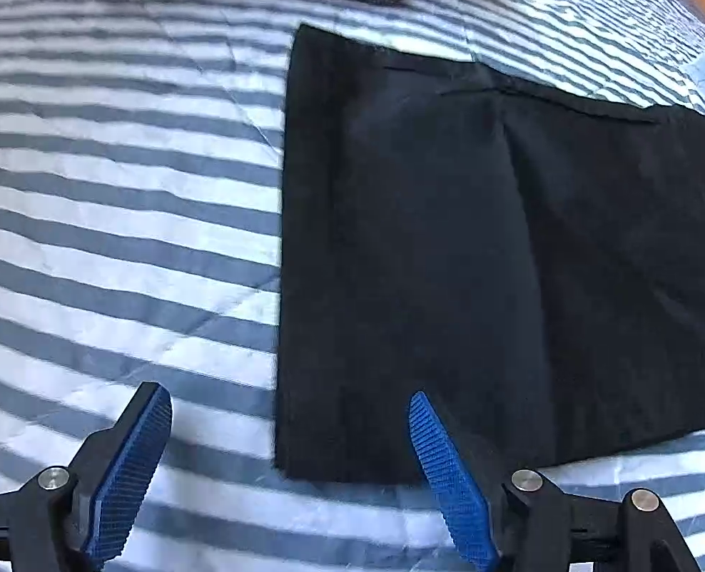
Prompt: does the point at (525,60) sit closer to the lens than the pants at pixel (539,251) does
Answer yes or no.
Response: no

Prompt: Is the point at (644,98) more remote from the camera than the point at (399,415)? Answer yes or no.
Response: yes

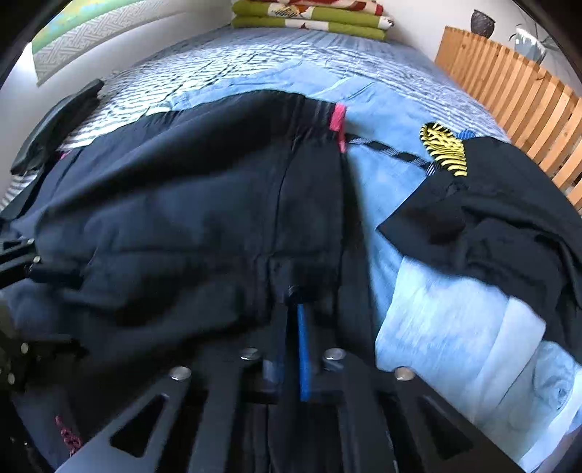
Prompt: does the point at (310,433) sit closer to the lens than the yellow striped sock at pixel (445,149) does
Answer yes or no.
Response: yes

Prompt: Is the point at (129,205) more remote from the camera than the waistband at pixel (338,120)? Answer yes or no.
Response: no

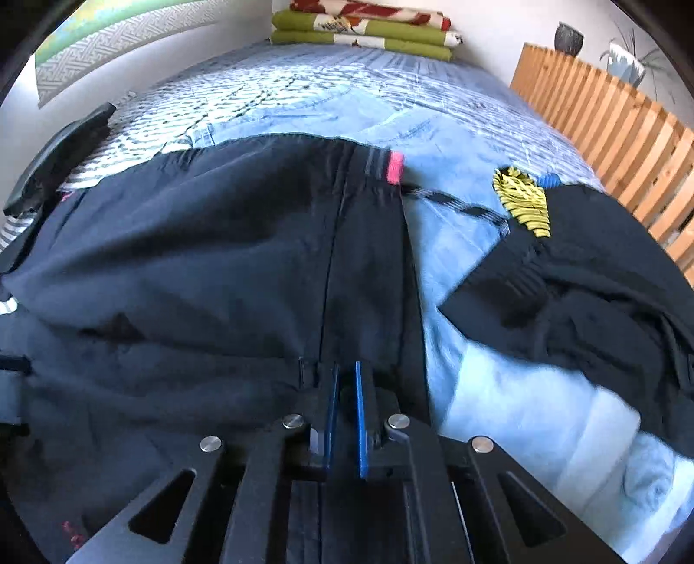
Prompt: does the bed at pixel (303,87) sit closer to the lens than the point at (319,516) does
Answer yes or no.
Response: no

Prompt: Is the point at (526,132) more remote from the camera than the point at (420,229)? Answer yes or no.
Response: yes

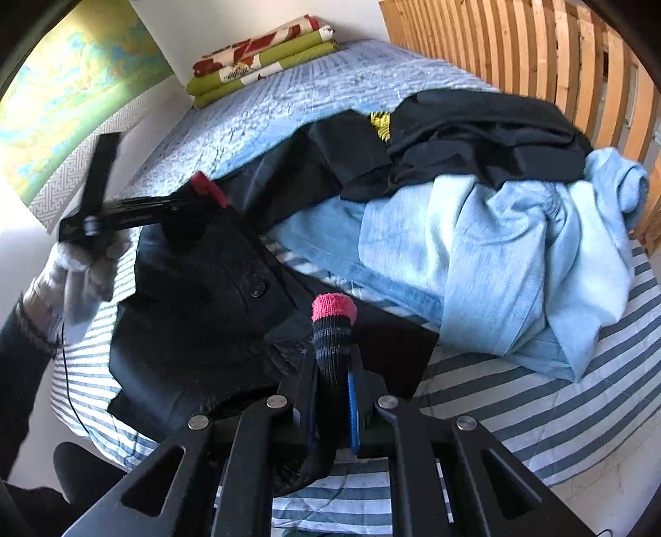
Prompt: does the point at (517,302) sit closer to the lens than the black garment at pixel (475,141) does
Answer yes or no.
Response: yes

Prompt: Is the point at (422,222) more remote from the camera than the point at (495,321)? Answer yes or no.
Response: yes

